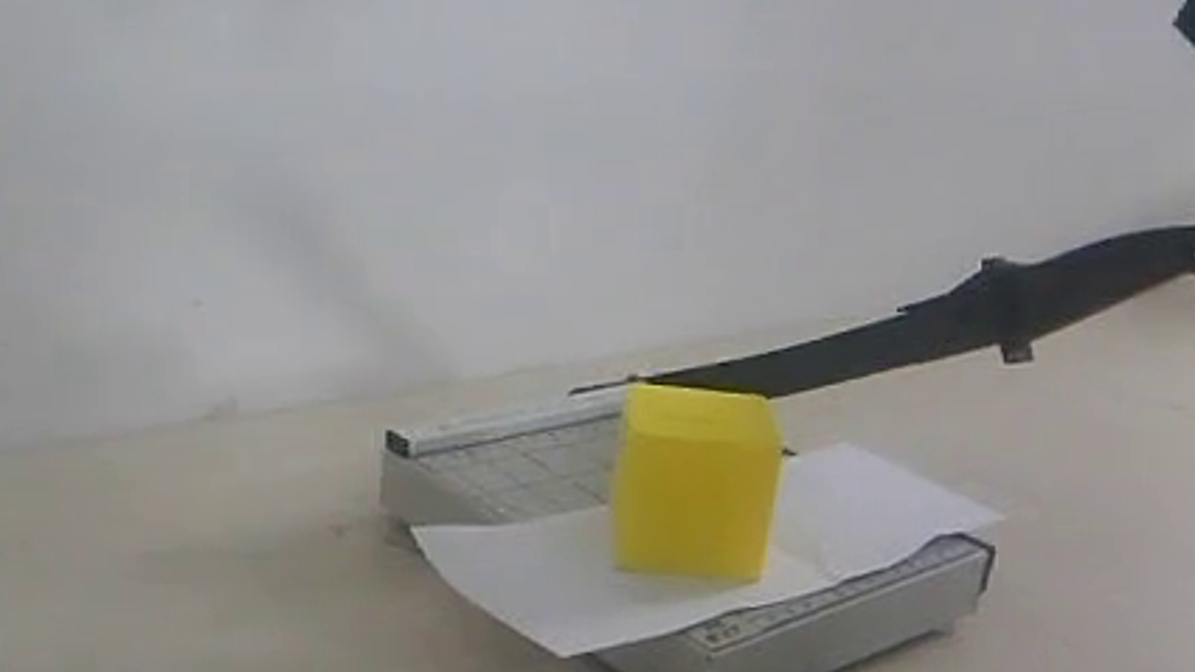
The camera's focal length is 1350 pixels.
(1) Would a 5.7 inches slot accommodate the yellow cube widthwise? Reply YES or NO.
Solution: YES
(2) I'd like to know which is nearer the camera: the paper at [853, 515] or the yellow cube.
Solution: Looks like the yellow cube.
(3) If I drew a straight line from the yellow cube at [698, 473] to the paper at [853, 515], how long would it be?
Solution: I'd say 5 inches.
